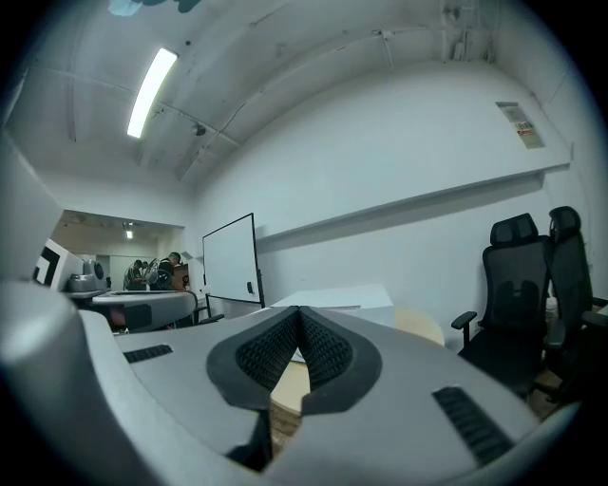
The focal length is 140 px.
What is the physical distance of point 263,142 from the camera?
5.412 ft

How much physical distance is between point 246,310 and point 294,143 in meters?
2.09

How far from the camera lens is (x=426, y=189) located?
0.78 meters

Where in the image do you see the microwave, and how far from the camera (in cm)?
(332, 300), 49.9 cm

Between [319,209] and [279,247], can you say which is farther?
[279,247]

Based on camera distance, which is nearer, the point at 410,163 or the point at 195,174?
the point at 410,163

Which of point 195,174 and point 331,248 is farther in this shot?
point 195,174

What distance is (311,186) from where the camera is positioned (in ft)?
4.05

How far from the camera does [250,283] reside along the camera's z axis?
1.33 m

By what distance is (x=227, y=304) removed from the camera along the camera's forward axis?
1.92m

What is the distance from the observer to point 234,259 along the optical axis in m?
1.49

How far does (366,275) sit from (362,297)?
2.220ft

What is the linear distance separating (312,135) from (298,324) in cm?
163.0

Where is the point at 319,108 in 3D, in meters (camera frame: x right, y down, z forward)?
(0.149, -1.453, 1.253)

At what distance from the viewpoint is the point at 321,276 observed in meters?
1.27

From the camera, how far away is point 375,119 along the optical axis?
3.147 ft

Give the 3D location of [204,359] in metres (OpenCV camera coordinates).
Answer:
(-0.039, 0.046, 0.039)

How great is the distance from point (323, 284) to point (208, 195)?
8.513ft
